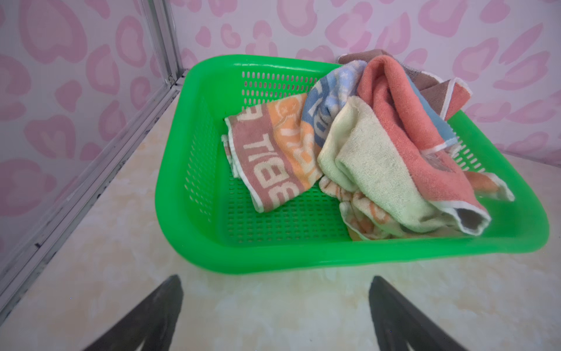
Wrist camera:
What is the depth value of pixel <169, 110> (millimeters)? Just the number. 335
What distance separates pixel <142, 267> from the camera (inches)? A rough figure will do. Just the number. 8
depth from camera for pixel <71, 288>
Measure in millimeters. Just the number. 186
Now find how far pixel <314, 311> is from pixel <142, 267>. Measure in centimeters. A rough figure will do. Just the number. 18
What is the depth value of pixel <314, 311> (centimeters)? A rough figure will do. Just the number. 21
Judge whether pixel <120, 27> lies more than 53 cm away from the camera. no
